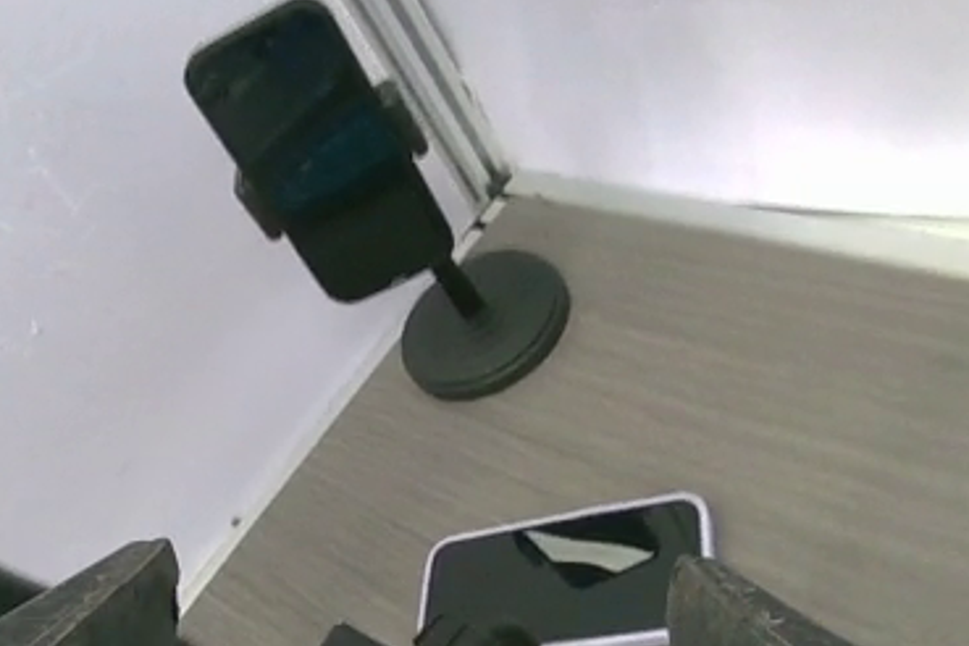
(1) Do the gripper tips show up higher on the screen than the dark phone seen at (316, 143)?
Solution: No.
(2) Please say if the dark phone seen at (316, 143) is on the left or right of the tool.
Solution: Left, no doubt.
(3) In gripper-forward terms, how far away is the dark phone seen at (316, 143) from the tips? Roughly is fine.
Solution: The dark phone seen at (316, 143): 34 cm.
